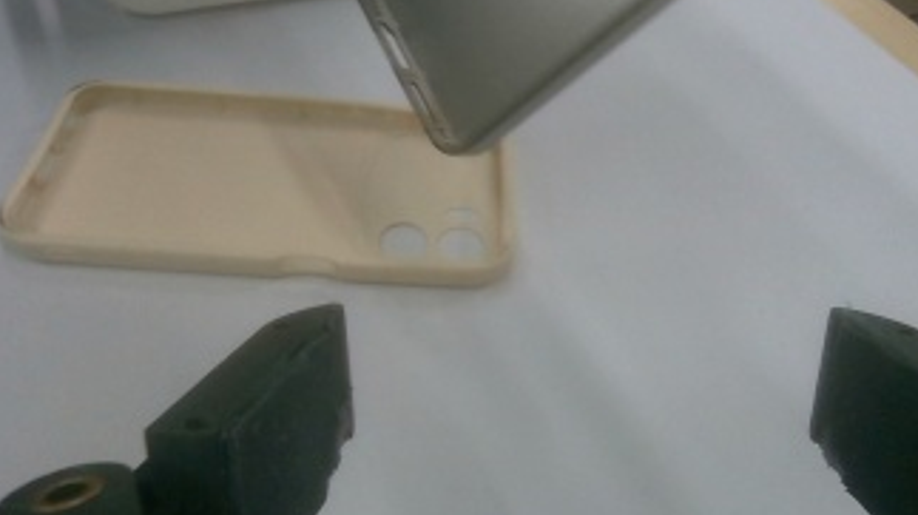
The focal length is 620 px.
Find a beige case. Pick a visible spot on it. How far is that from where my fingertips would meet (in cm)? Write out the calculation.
Where the fingertips would meet: pixel (576, 343), depth ≈ 11.2 cm
Beige case: pixel (254, 189), depth ≈ 22.4 cm
Forward = object depth - fingertip depth = 22.4 - 11.2 = 11.2 cm
Right of the fingertips ≈ -10.8 cm
Down from the fingertips ≈ -4.8 cm
Distance = sqrt(forward^2 + right^2 + down^2) = sqrt(11.2^2 + (-10.8)^2 + (-4.8)^2) = 16.3 cm
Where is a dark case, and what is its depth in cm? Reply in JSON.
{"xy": [524, 24], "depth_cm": 14.7}
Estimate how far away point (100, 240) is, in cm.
19.7
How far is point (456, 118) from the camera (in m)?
0.159
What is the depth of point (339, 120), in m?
0.248
